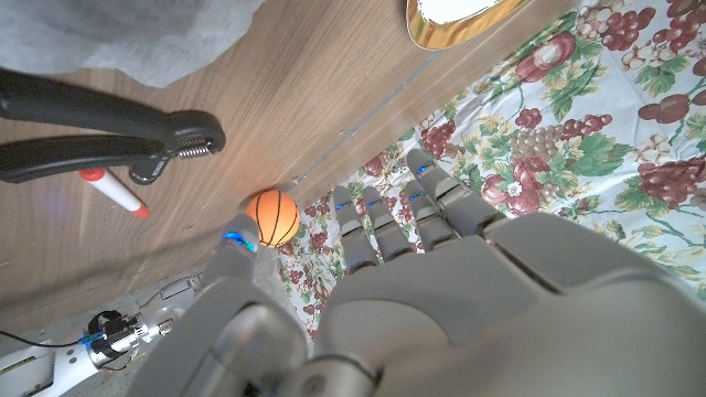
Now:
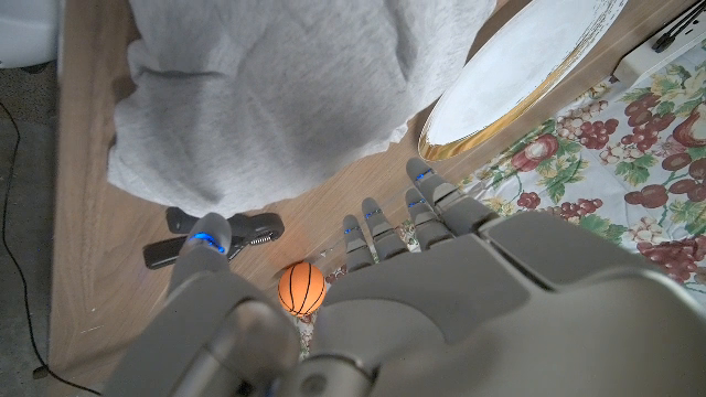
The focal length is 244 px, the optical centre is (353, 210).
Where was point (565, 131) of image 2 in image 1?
[586, 28]
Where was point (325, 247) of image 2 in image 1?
[297, 172]
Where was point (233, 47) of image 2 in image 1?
out of view
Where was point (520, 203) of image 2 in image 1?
[518, 122]
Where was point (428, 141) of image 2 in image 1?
[420, 11]
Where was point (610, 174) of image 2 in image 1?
[629, 83]
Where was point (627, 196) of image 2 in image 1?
[641, 110]
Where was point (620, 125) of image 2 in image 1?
[657, 16]
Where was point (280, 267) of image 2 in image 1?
[245, 194]
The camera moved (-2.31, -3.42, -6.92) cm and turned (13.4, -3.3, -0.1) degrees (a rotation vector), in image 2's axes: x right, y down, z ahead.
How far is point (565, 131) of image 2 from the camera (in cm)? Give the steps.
In image 1: (586, 28)
Lens distortion: small, but non-square pixels can throw off triangulation
Estimated depth ~ 55.2 cm
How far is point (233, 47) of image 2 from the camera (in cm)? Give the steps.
In image 1: out of view, so can't triangulate
Estimated depth ~ 12.3 cm
